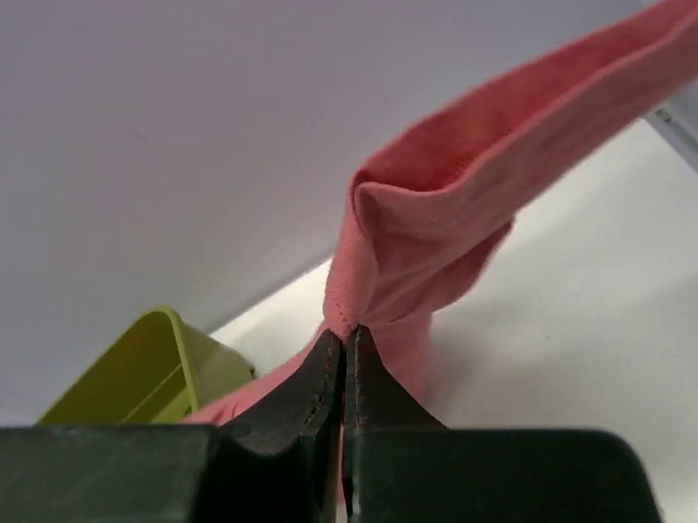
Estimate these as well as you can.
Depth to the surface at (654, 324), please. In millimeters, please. Close to 449 mm.
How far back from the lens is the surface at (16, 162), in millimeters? About 549 mm from the camera.
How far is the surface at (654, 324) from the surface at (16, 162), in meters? 0.684 m or so.
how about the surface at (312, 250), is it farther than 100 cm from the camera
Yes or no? no
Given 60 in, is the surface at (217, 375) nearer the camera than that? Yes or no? yes
